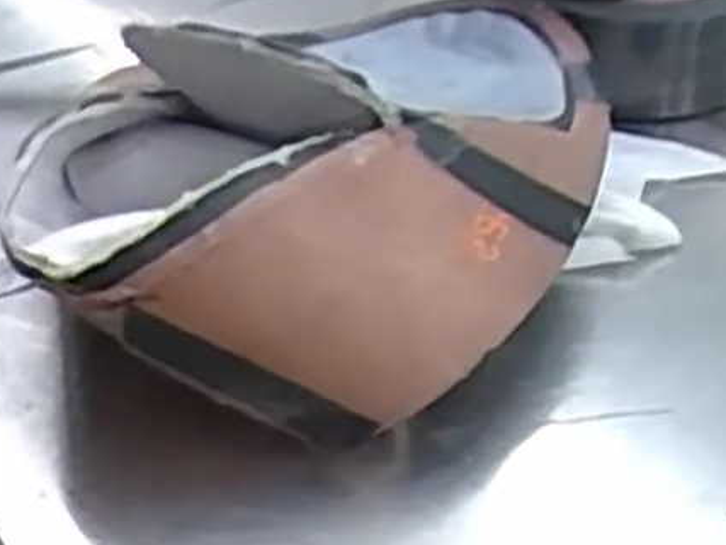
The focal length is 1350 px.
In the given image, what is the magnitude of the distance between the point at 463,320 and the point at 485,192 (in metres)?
0.063

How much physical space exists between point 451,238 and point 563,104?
0.093 m

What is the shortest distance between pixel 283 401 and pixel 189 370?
0.027 meters

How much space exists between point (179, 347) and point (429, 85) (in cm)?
21.1

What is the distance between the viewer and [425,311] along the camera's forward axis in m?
0.379

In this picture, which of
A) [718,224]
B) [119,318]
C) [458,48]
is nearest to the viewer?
[119,318]

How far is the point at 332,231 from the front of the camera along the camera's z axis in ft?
1.215

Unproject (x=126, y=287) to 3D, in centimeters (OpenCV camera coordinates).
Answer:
(-6.2, 0.4, 35.5)

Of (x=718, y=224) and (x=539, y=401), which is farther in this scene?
(x=718, y=224)

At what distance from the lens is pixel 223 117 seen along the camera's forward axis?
0.467 metres

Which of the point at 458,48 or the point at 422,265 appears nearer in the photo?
the point at 422,265

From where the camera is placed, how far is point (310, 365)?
0.363 metres

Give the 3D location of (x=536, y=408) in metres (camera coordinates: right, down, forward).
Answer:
(0.053, 0.042, 0.412)

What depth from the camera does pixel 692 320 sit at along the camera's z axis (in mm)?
478

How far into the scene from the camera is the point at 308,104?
434 millimetres

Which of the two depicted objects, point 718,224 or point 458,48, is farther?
point 458,48

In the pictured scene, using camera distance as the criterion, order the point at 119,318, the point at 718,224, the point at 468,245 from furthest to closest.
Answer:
the point at 718,224
the point at 468,245
the point at 119,318

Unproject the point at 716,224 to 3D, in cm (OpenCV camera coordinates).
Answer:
(13.2, -1.8, 50.8)

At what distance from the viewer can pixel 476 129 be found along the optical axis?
45.4cm

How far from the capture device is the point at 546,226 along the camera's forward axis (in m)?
0.419

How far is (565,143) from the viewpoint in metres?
0.451

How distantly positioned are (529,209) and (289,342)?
103 millimetres

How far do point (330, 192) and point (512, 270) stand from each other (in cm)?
6.2
